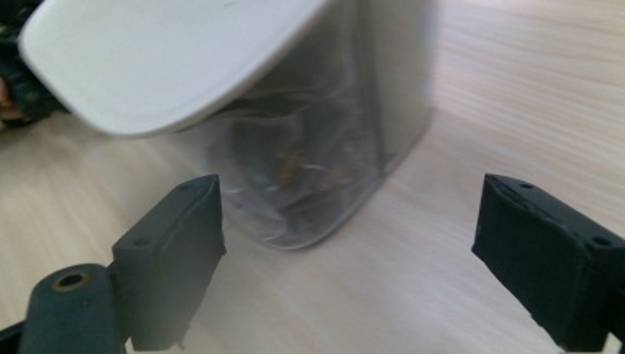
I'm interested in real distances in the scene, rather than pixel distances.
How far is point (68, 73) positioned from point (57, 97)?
15.7 cm

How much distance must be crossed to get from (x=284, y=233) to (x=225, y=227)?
0.06m

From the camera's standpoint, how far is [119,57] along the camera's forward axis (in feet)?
0.43

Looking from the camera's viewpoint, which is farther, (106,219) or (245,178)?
(106,219)

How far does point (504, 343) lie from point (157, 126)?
15.4 cm

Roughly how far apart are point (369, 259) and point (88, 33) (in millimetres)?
161

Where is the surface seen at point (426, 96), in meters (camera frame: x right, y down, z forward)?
(0.063, -0.045, 0.192)

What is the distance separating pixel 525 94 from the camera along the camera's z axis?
8.42 inches

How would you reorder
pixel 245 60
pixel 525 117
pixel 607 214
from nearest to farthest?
pixel 245 60 → pixel 607 214 → pixel 525 117

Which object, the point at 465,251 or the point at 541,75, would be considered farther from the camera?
the point at 541,75

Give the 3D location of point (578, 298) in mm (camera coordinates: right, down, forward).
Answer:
(51, 23, 66)

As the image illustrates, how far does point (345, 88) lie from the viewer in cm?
13.4

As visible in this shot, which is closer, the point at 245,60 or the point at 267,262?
the point at 245,60

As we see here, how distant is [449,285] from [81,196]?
0.25m

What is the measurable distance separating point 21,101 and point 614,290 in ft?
1.09

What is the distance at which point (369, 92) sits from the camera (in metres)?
0.15

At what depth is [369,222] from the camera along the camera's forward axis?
0.19 meters

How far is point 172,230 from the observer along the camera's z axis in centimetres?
7.1

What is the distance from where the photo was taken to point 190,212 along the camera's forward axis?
0.257 ft

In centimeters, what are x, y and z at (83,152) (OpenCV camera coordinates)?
(-18.8, -2.0, 29.1)

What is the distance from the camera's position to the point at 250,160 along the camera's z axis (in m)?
0.13

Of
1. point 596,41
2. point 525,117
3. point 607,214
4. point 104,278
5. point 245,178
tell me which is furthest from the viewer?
point 596,41

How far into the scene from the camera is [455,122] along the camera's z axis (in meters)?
0.21
